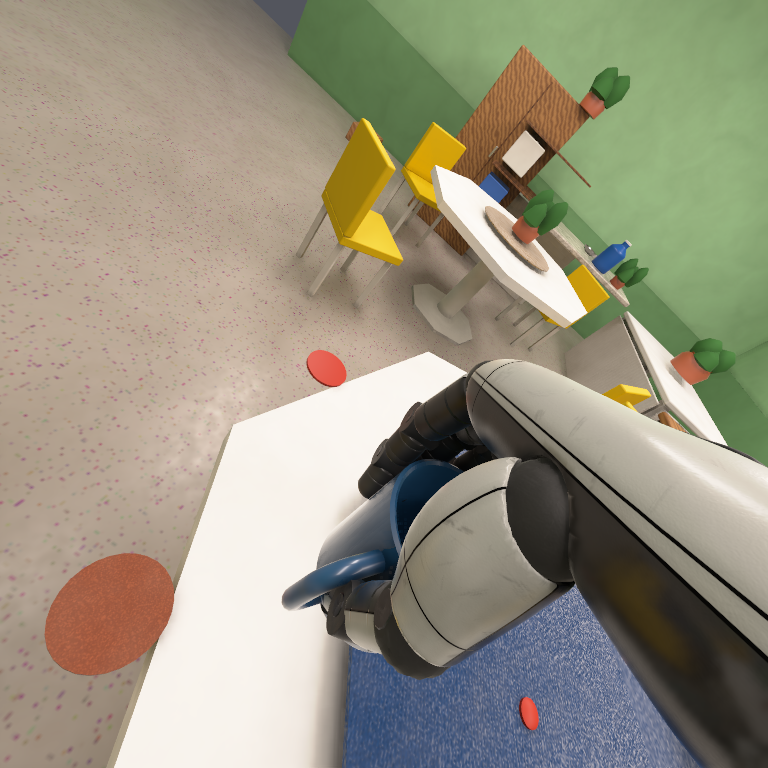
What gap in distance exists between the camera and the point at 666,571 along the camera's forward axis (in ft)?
0.215

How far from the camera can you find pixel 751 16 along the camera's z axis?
3.216 meters

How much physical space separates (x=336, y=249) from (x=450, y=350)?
1.179m

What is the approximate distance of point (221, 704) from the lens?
37.9 centimetres

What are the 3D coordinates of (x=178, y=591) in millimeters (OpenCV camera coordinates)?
(-229, 231, 410)

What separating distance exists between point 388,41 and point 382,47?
8.5 cm

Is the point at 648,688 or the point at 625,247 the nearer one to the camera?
the point at 648,688

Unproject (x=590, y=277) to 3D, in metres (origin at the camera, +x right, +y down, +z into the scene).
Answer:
(1.816, -0.937, 3.236)

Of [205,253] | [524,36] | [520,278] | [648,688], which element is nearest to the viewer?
[648,688]

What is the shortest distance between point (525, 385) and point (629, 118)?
5.236 m

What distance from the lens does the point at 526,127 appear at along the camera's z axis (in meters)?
3.250

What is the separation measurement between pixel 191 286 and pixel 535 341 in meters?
3.346

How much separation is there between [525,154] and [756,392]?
376.3 centimetres

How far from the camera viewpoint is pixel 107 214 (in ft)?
5.169

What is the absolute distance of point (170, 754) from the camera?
1.118 ft

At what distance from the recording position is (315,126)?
3.655m

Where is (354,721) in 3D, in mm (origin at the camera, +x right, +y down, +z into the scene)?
(-33, 376, 410)

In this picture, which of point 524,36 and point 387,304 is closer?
point 387,304

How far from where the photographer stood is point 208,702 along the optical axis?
37.5cm

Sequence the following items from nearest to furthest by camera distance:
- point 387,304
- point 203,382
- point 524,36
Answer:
1. point 203,382
2. point 387,304
3. point 524,36

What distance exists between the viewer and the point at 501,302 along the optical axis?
396.2 cm

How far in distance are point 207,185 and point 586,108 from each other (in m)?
3.012
